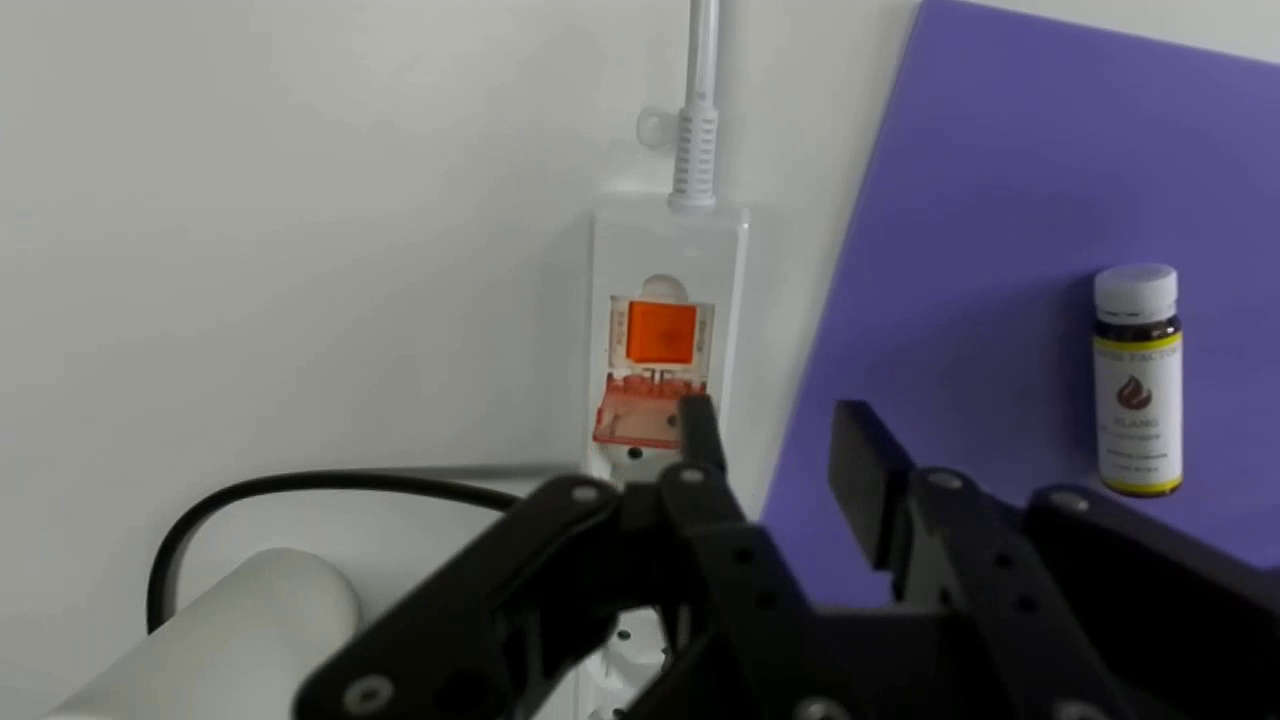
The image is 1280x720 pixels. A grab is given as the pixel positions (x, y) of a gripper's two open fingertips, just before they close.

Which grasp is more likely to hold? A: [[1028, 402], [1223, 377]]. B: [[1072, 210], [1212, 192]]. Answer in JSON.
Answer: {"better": "A", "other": "misses"}

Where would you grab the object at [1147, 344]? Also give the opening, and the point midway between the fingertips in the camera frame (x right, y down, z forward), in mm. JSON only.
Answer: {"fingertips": [[1054, 387], [1196, 364]], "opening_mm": 45, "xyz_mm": [166, 4, 255]}

